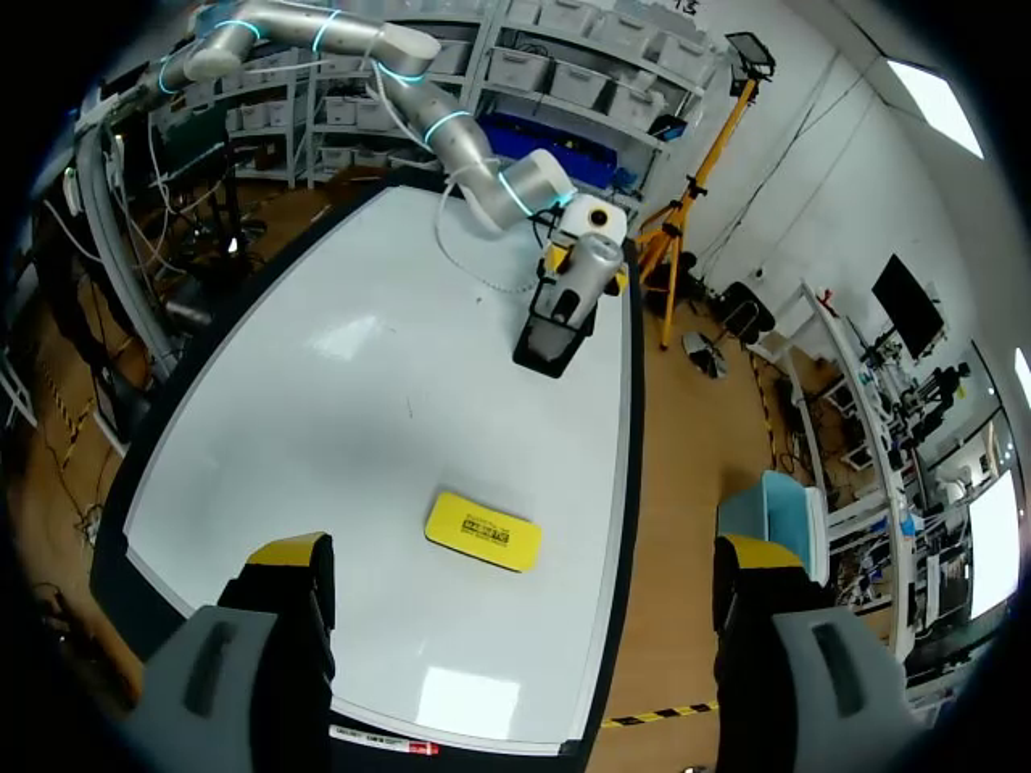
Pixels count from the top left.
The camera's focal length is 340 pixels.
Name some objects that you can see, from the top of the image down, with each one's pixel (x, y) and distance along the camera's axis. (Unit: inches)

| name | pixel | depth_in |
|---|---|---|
| white storage bin | [332, 157] | 68.3 |
| white storage bin | [363, 157] | 67.2 |
| blue storage crate | [588, 161] | 59.3 |
| yellow tripod | [653, 247] | 70.6 |
| light blue bin | [774, 509] | 48.8 |
| yellow whiteboard eraser | [456, 522] | 11.9 |

